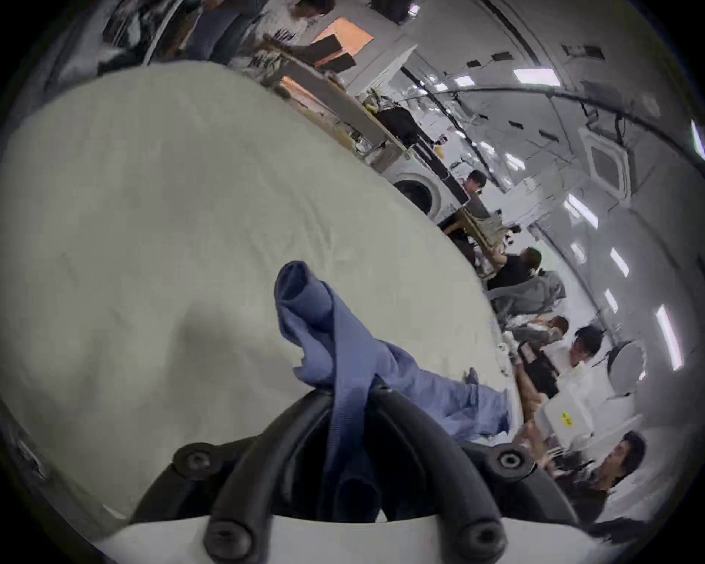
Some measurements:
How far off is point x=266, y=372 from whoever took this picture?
Close to 0.197 metres.
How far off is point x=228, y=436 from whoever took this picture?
Close to 0.144 metres.
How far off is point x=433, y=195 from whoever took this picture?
Close to 1.351 metres.
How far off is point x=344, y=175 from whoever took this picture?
Close to 0.612 metres.
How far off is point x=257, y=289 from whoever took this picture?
Close to 0.241 metres.
